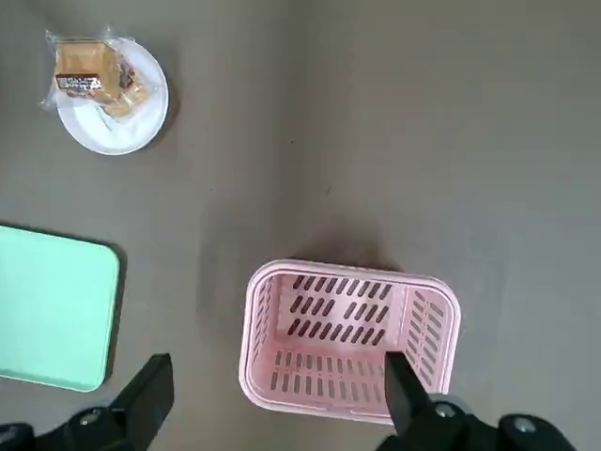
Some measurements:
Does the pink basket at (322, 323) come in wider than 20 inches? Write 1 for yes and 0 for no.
0
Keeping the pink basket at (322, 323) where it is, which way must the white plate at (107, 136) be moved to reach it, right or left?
Right.
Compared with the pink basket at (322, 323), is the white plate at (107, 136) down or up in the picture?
Up.
